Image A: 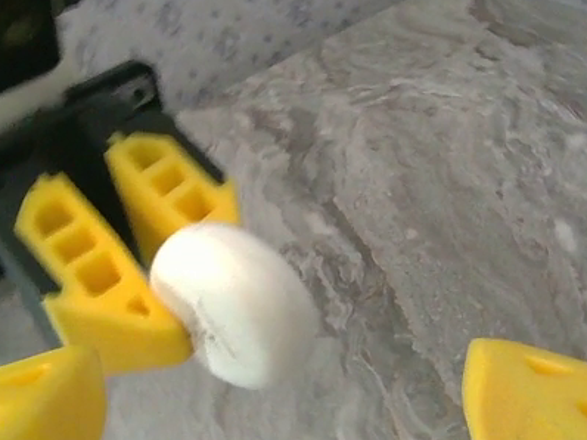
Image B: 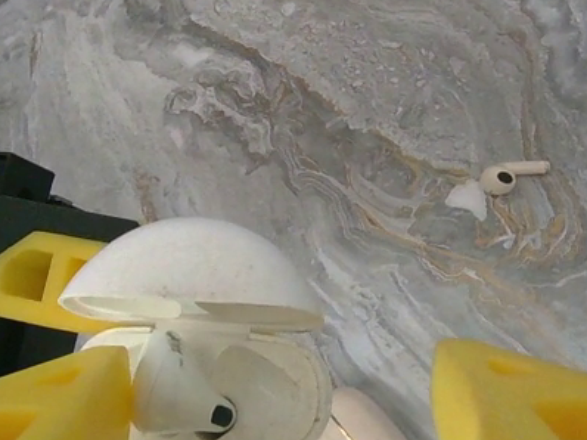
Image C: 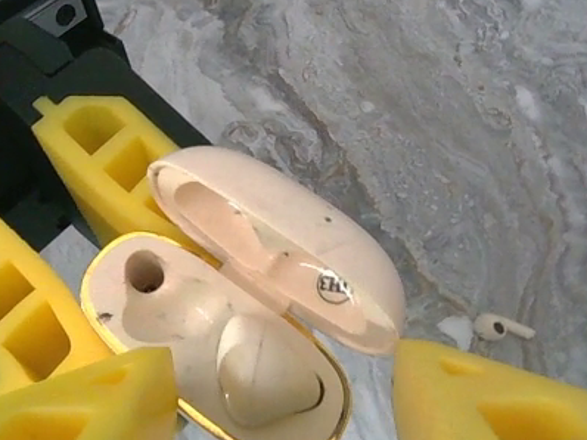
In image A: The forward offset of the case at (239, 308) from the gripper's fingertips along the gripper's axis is 4cm.
